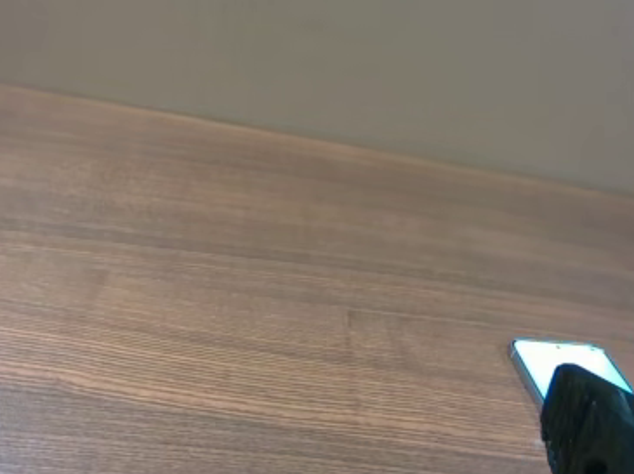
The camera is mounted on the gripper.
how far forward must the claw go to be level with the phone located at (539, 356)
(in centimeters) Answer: About 21.8 centimeters
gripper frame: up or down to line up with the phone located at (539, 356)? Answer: Down
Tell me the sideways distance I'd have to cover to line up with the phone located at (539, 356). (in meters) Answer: 0.179 meters to the right
